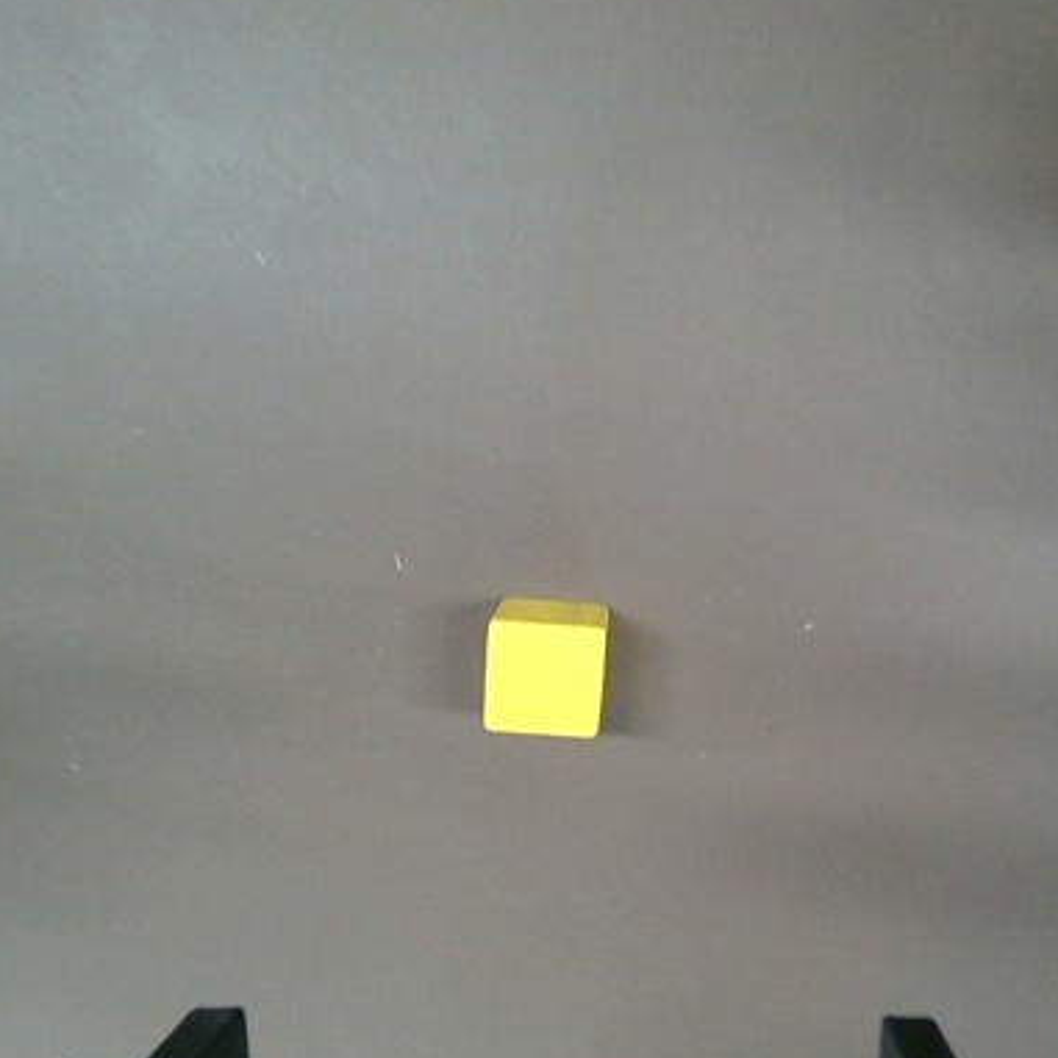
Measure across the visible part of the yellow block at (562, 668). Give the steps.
Physical size ~ 4.9 cm
Endpoints: (487, 663), (604, 672)
Size in the image = sqrt((604 - 487)**2 + (672 - 663)**2) = 117 px
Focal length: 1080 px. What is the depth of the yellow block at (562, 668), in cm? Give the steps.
Depth = focal length * physical size / size in the image = 1080 * 4.9 / 117 = 45.2 cm
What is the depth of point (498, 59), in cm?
43.8
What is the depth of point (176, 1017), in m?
0.560
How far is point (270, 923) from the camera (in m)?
0.544
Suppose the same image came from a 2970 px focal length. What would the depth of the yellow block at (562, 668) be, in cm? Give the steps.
Depth = focal length * physical size / size in the image = 2970 * 4.9 / 117 = 124.4 cm
